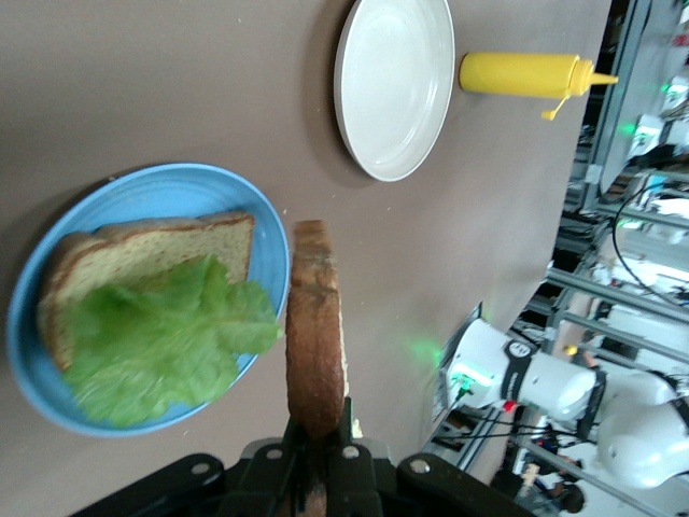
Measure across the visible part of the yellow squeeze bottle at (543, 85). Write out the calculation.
Physical size ≈ 15.2 cm
Edge pixels: (460, 84), (588, 87)
Size in the image = √((588 − 460)² + (87 − 84)²) = 128 px
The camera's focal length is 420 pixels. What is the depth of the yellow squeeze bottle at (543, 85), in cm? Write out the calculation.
Depth = focal length × physical size / size in the image = 420 × 15.2 / 128 = 49.9 cm
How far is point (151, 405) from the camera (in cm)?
30.1
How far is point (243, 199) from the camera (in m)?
0.330
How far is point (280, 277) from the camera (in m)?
0.376
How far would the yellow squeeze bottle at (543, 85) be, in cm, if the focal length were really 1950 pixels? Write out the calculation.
Depth = focal length × physical size / size in the image = 1950 × 15.2 / 128 = 231.6 cm
